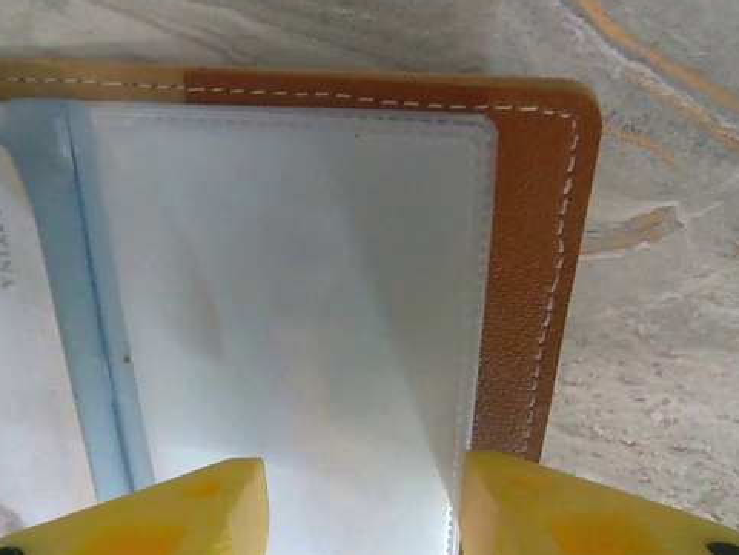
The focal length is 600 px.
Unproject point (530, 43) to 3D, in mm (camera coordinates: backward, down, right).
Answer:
(-90, -35, 24)

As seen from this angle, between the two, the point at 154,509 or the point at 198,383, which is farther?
the point at 198,383

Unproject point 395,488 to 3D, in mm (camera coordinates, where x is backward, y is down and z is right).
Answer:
(-116, 40, 5)

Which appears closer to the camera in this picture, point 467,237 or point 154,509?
point 154,509

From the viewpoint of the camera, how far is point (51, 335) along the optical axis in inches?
3.93

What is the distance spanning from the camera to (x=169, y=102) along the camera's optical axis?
3.48 inches

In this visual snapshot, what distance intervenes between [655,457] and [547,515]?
0.064 metres

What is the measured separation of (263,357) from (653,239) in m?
0.070

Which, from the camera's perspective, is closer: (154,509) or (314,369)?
(154,509)

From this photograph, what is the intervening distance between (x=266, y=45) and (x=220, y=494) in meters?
0.064

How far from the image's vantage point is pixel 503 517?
7.1 cm

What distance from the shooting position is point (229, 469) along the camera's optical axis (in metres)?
0.085

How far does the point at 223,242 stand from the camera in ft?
0.316

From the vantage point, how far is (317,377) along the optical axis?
0.348 feet

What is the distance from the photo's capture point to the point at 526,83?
0.090m

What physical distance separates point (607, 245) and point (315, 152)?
0.053 m

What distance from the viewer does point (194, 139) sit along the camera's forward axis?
0.295ft
